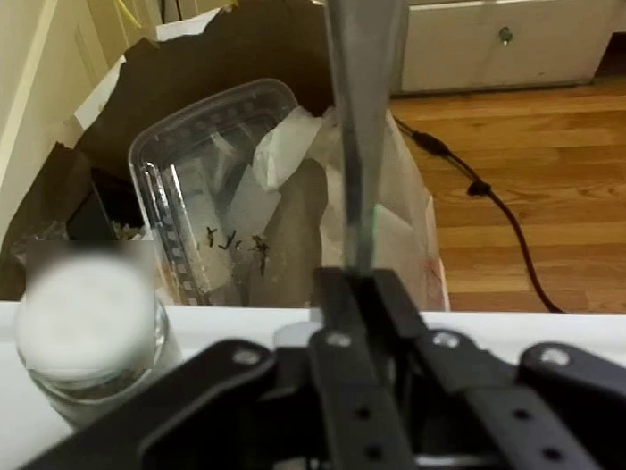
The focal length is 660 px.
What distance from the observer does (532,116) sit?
1.699m

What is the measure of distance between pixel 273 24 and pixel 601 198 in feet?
4.030

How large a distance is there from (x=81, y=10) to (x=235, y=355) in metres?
1.346

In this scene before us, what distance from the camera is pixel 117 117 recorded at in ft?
1.704

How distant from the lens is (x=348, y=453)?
8.9cm

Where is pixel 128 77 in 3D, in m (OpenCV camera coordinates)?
(-0.147, -0.126, 0.510)

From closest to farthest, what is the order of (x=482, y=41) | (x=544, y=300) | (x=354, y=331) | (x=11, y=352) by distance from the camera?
(x=354, y=331) < (x=11, y=352) < (x=544, y=300) < (x=482, y=41)

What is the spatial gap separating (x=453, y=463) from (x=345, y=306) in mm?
51

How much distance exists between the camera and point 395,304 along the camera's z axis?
0.150 m

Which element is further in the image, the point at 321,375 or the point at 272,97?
the point at 272,97

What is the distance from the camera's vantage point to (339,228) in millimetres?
450

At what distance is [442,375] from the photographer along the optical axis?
0.118 meters

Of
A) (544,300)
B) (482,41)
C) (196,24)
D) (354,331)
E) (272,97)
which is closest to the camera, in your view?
(354,331)

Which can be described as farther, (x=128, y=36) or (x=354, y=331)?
(x=128, y=36)

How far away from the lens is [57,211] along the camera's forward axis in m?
0.508

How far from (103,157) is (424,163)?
3.899 ft

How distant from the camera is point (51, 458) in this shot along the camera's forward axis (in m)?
0.089

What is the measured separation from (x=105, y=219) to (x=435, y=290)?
0.343 meters

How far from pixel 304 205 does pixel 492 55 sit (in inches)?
51.00

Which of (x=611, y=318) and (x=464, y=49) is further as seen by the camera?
(x=464, y=49)

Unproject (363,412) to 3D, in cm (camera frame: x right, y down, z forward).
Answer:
(0.7, 2.6, 9.9)

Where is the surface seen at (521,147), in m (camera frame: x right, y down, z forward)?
(0.489, -0.207, 1.640)

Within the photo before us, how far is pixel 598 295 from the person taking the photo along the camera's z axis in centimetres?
139.2
